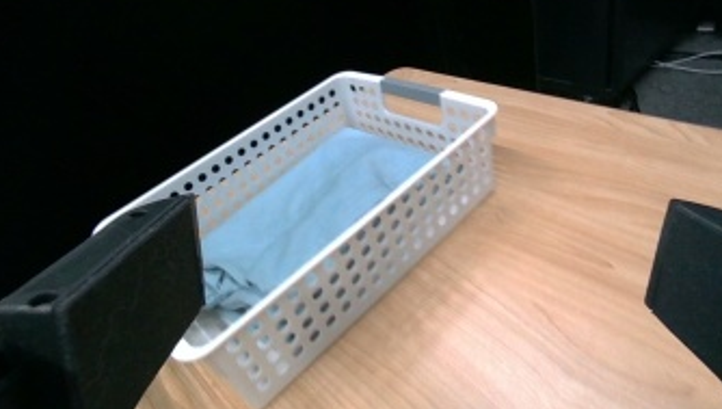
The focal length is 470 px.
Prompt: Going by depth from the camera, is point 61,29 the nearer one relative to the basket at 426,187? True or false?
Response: False

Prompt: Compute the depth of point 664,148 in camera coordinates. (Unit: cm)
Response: 39.8 centimetres

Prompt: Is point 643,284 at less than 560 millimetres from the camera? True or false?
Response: True

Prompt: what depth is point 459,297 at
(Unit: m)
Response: 0.342 metres

